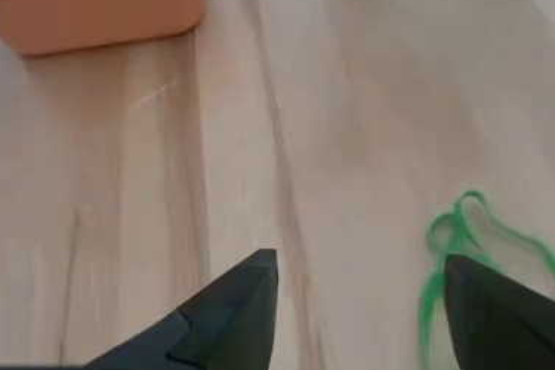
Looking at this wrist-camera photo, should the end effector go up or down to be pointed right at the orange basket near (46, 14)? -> up
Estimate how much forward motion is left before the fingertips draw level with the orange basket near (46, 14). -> 21.0 cm
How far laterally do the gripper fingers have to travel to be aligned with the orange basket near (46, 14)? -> left: 17.6 cm
